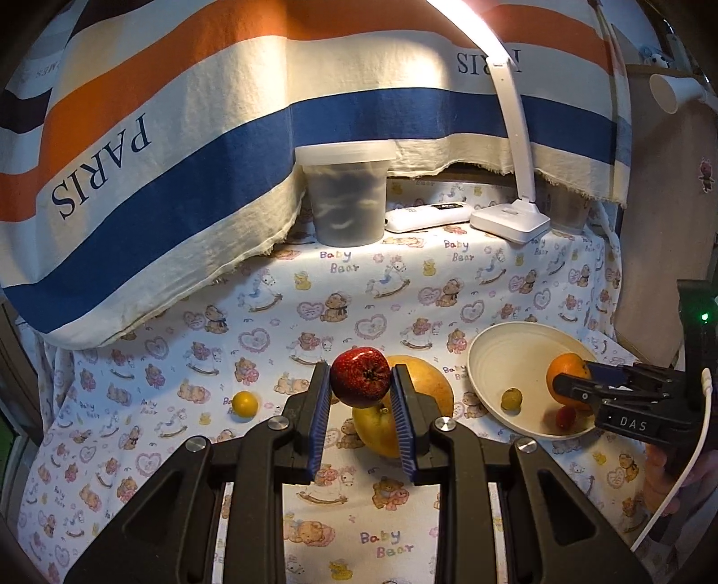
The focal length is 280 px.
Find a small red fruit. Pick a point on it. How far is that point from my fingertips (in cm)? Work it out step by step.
Where the fingertips would meet: pixel (356, 371), depth ≈ 13.1 cm
Small red fruit: pixel (360, 376), depth ≈ 10.8 cm
Ahead = object depth - fingertip depth = 10.8 - 13.1 = -2.3 cm
Right of the fingertips ≈ 0.1 cm
Down from the fingertips ≈ -0.4 cm
Distance = √(ahead² + right² + down²) = √((-2.3)² + 0.1² + (-0.4)²) = 2.3 cm
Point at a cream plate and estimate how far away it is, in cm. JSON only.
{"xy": [512, 353], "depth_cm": 31.4}
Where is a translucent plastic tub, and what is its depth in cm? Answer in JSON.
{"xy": [345, 173], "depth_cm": 23.7}
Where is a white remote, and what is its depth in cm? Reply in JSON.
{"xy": [404, 219], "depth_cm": 31.1}
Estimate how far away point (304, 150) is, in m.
0.23
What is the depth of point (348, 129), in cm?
28.4
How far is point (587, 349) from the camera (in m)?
0.27
